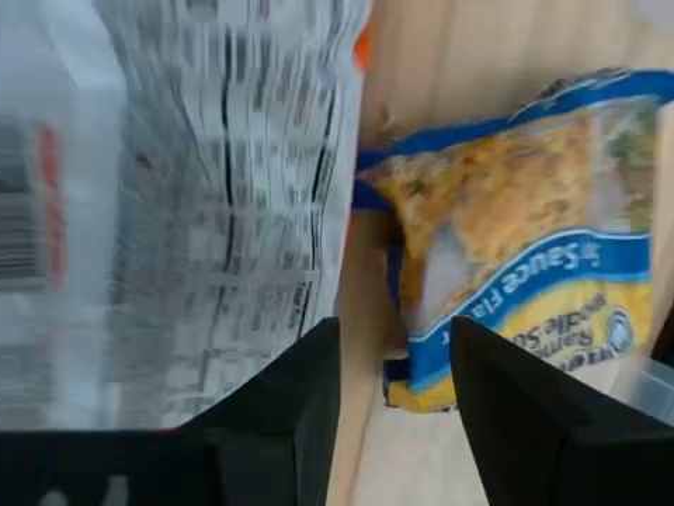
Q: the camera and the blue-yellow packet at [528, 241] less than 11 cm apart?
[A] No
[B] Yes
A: A
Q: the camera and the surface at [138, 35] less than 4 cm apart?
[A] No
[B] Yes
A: A
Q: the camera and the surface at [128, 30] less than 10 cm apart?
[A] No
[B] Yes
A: B
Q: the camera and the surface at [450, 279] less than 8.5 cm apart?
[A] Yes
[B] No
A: B
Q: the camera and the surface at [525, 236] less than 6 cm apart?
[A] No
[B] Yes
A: A
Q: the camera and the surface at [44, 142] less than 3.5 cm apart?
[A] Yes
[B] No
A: B
